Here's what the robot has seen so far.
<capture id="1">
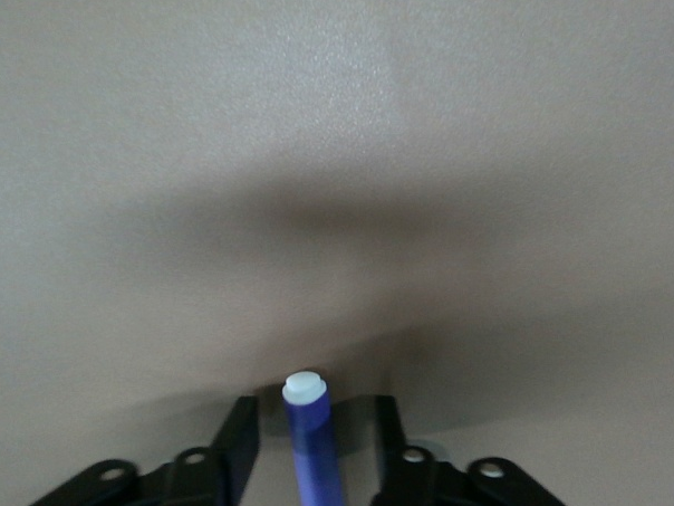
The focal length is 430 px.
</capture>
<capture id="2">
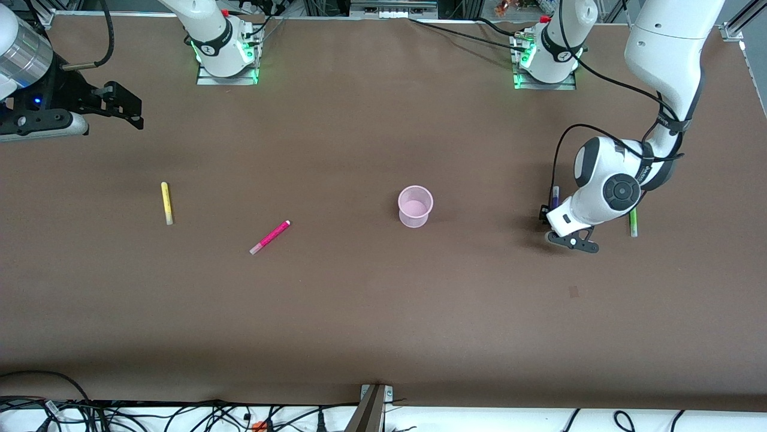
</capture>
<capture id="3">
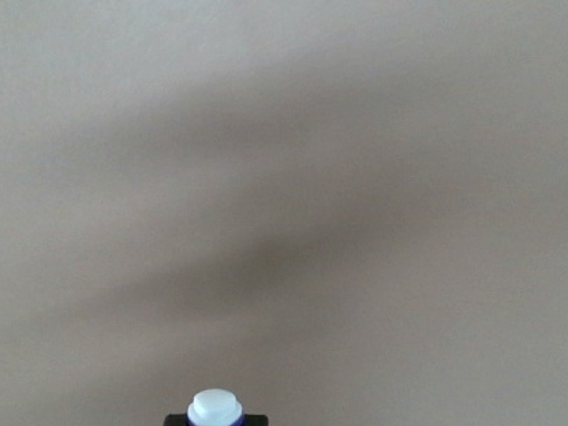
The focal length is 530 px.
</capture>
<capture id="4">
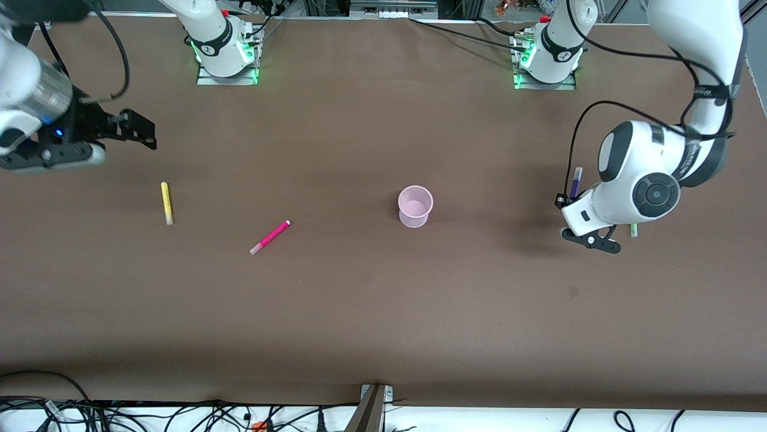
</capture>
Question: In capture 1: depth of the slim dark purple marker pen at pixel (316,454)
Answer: 14.9 centimeters

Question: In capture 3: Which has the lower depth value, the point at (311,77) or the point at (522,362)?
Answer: the point at (311,77)

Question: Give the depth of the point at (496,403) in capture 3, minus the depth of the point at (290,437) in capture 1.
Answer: 17.5 centimeters

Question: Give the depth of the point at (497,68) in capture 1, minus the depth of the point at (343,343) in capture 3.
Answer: -18.2 centimeters

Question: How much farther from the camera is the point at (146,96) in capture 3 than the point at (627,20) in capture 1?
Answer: 13.4 centimeters

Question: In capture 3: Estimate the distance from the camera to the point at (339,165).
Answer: 27.7 centimeters

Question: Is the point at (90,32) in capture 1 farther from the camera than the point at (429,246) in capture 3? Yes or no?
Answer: no

